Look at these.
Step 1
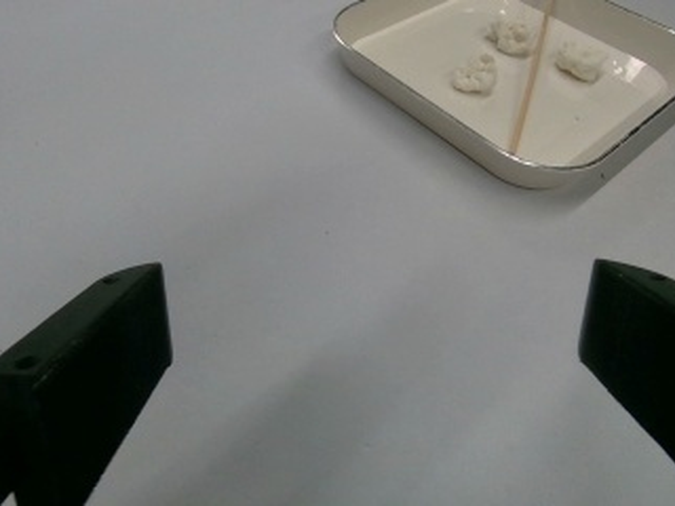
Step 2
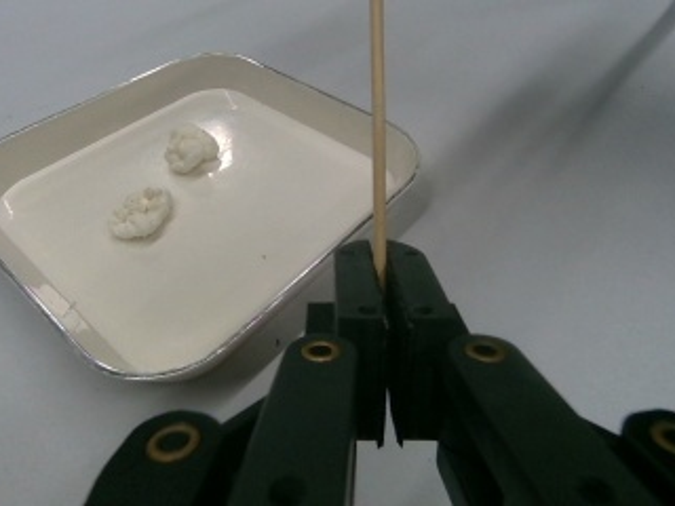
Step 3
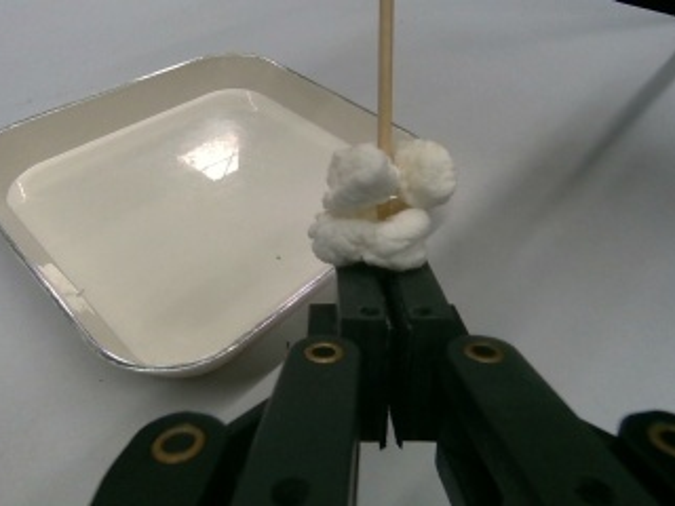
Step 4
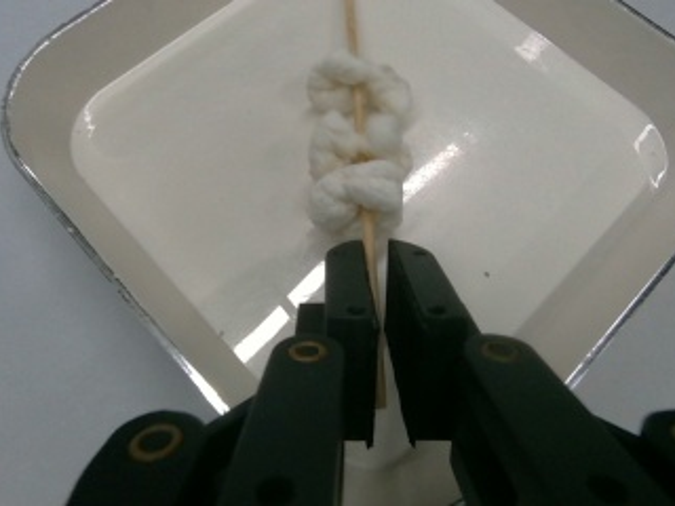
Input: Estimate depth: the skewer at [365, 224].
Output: 9.5 cm
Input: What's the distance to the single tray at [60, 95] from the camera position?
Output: 12.3 cm
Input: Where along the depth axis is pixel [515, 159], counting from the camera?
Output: 13.1 cm
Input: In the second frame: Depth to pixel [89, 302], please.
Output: 16.0 cm
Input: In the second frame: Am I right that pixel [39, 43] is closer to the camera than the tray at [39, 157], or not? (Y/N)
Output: N
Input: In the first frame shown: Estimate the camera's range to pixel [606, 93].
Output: 23.8 cm
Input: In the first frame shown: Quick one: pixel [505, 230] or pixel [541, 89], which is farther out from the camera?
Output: pixel [541, 89]
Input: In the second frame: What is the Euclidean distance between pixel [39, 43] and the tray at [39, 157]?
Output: 14.2 cm
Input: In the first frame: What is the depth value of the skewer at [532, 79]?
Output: 24.2 cm
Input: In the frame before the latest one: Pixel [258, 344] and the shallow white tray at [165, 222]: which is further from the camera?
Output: the shallow white tray at [165, 222]
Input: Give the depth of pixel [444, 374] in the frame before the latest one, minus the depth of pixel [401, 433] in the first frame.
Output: -6.9 cm
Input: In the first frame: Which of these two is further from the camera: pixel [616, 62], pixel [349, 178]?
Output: pixel [616, 62]
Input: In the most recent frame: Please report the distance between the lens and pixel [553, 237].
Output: 12.4 cm
